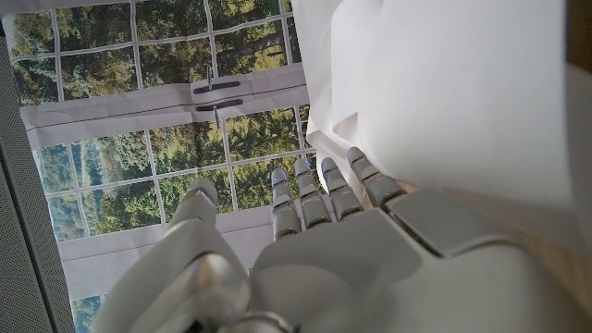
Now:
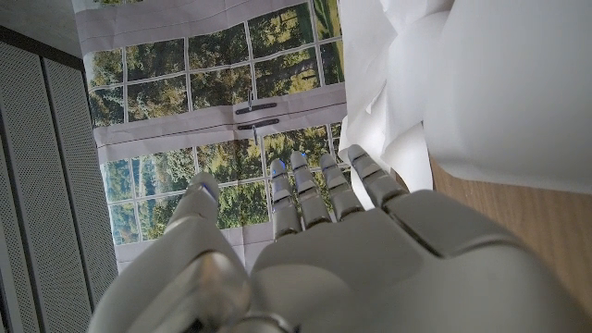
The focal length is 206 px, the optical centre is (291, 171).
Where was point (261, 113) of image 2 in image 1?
[222, 92]
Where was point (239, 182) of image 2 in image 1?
[199, 169]
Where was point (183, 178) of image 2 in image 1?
[135, 165]
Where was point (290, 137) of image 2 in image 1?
[256, 120]
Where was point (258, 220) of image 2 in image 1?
[222, 210]
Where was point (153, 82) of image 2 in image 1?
[93, 54]
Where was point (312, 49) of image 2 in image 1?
[278, 22]
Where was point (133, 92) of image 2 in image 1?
[68, 64]
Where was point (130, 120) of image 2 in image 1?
[67, 98]
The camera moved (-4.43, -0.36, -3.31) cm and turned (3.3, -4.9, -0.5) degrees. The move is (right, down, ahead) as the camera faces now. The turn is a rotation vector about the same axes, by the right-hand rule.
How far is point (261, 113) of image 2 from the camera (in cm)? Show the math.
In image 1: (222, 92)
Lens distortion: small
With the camera's turn undone = (222, 92) rotated by (-3.3, 4.9, 0.5) degrees = (243, 107)
Shift in x = 243 - 261 = -18 px
Pixels from centre = 243 - 291 = -48 px
Depth = (focal length × move right - pixels from centre × move ahead) / shift = (206 × (-4.43) - (-48) × (-3.31)) / (-18) = (-912.58 - 158.88) / (-18) = -1071.46 / (-18) = 59.5 cm
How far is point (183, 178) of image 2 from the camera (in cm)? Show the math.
In image 1: (135, 165)
Lens distortion: small
With the camera's turn undone = (135, 165) rotated by (-3.3, 4.9, 0.5) degrees = (161, 176)
Shift in x = 161 - 183 = -22 px
Pixels from centre = 161 - 291 = -130 px
Depth = (focal length × move right - pixels from centre × move ahead) / shift = (206 × (-4.43) - (-130) × (-3.31)) / (-22) = (-912.58 - 430.3) / (-22) = -1342.88 / (-22) = 61.0 cm
